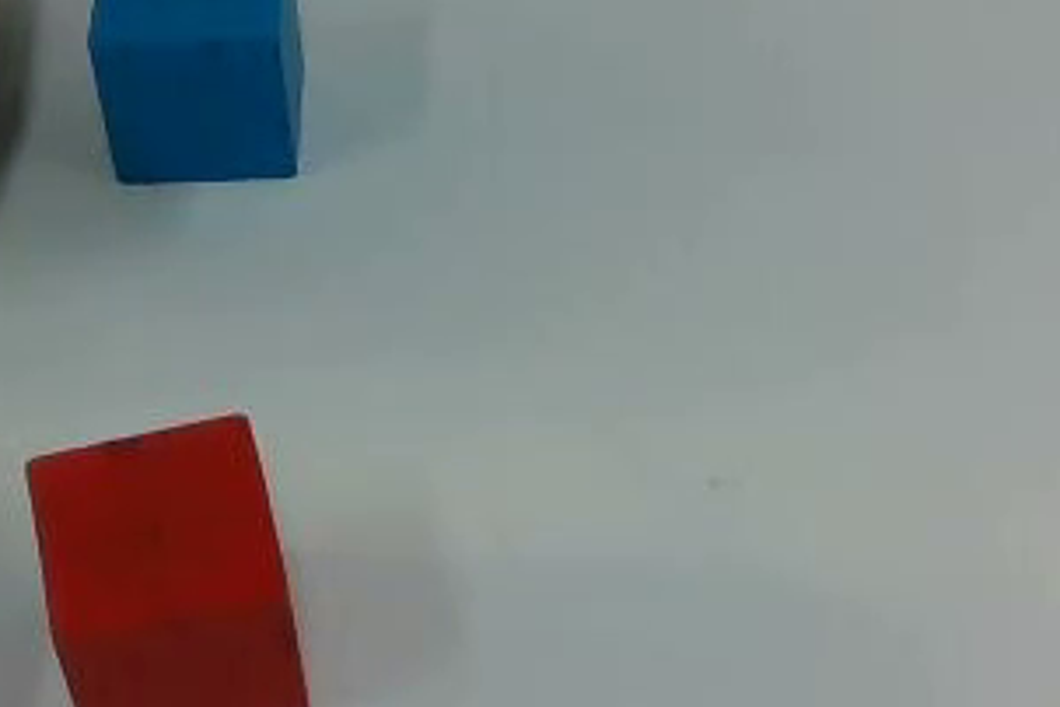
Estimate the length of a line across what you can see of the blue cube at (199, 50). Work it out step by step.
Real span ≈ 5.3 cm
Endpoints: (92, 55), (298, 47)
Span in the image = √((298 - 92)² + (55 - 47)²) = 206 px
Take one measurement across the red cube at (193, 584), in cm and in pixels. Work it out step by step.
Real span ≈ 4.7 cm
Endpoints: (52, 616), (281, 565)
Span in the image = √((281 - 52)² + (616 - 565)²) = 235 px
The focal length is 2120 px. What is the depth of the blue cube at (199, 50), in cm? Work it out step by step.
Distance from the camera = focal length · real span / span in the image = 2120 · 5.3 / 206 = 54.5 cm
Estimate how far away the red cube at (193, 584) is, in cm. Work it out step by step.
Distance from the camera = focal length · real span / span in the image = 2120 · 4.7 / 235 = 42.4 cm
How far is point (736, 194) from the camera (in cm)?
55.7
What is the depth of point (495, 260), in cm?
54.6
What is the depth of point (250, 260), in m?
0.552
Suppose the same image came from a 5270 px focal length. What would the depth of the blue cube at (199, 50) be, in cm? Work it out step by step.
Distance from the camera = focal length · real span / span in the image = 5270 · 5.3 / 206 = 135.6 cm
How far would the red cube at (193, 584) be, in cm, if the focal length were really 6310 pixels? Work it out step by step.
Distance from the camera = focal length · real span / span in the image = 6310 · 4.7 / 235 = 126.2 cm
